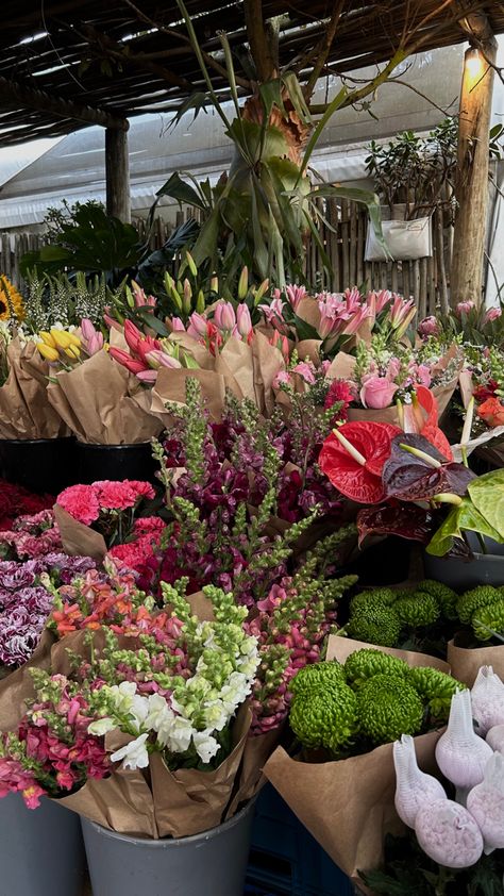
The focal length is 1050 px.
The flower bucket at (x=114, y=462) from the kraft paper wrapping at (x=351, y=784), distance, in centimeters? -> 112
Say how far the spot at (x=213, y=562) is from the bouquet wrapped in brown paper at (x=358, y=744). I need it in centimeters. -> 49
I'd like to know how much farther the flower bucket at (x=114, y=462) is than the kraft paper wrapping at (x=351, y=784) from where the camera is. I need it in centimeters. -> 86
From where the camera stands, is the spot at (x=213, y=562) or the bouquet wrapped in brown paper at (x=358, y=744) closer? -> bouquet wrapped in brown paper at (x=358, y=744)
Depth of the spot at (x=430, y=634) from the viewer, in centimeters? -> 209
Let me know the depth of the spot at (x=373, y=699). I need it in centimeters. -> 178
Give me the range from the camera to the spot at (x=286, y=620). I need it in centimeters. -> 194
